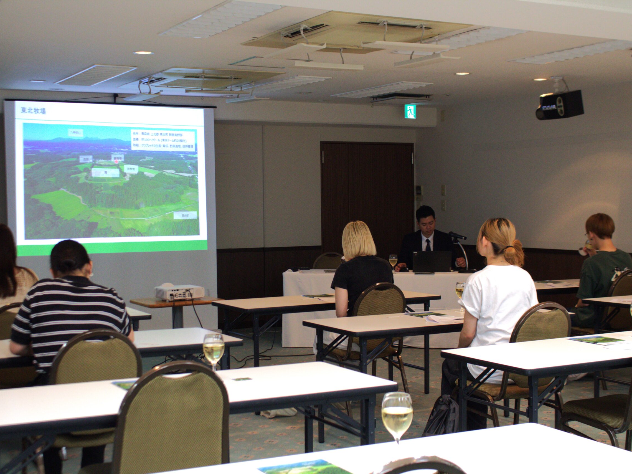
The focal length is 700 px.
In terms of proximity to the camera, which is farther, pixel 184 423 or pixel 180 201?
pixel 180 201

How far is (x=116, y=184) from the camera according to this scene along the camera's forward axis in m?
7.56

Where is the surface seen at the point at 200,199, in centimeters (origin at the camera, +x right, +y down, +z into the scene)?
(-131, -42, 795)

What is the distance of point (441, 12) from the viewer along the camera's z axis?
406 centimetres

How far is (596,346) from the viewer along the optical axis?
3.42 meters

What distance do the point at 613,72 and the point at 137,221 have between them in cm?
510

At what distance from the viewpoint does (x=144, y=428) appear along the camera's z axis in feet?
7.16

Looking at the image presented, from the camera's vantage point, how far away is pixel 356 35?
17.2ft

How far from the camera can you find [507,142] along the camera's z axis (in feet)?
28.5

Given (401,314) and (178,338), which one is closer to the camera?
(178,338)

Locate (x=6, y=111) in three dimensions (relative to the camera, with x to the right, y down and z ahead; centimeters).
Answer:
(-314, -128, 708)

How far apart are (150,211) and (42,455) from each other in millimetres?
4639

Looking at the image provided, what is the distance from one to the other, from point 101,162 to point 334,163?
3.34 meters

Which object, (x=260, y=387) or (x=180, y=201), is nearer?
(x=260, y=387)

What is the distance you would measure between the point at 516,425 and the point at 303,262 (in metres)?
7.37

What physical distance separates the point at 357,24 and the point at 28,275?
277 cm

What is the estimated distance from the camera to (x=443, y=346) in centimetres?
739

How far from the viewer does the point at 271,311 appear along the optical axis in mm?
4934

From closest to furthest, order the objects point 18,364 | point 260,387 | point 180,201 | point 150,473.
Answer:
1. point 150,473
2. point 260,387
3. point 18,364
4. point 180,201

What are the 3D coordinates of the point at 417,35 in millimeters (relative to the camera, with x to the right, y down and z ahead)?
(761, -1518, 5291)

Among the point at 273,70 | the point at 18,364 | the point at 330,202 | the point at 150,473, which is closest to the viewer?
the point at 150,473

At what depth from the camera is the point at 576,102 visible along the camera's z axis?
7149mm

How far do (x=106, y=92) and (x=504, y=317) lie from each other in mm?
5556
